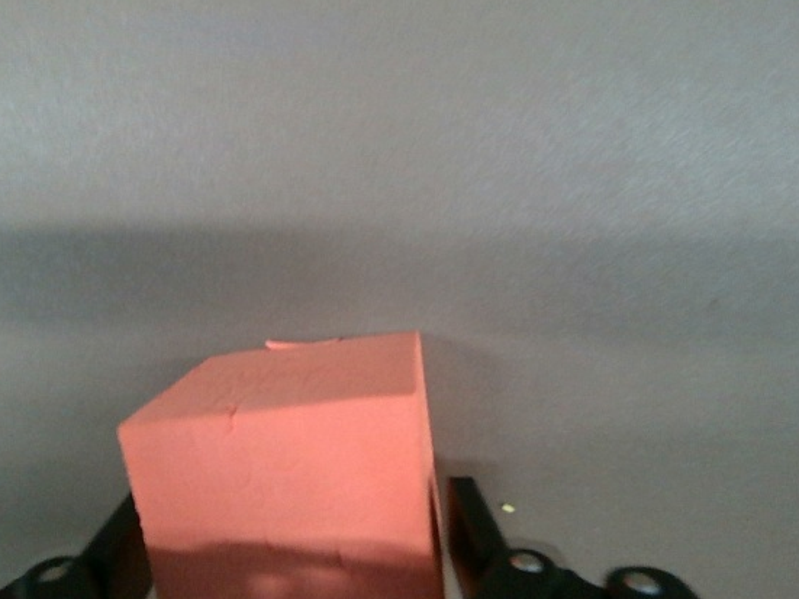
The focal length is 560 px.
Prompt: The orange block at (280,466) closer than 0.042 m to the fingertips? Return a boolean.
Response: false

